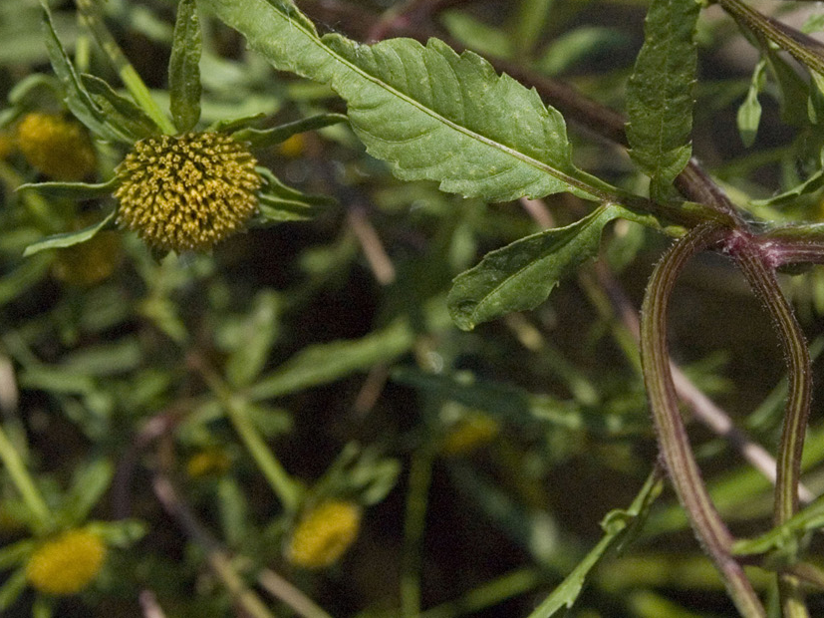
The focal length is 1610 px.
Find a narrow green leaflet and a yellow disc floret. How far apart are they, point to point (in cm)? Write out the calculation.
Narrow green leaflet: at (397, 85), depth ≈ 17.2 cm
Yellow disc floret: at (187, 189), depth ≈ 18.0 cm
Offset across the image ≈ 2.7 cm
Depth offset = 18.0 - 17.2 = 0.8 cm
Straight-line distance = sqrt(offset across the image^2 + depth offset^2) = sqrt(2.7^2 + 0.8^2) = 2.8 cm
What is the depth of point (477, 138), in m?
0.175
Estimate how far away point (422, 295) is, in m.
0.261
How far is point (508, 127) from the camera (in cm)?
17.4
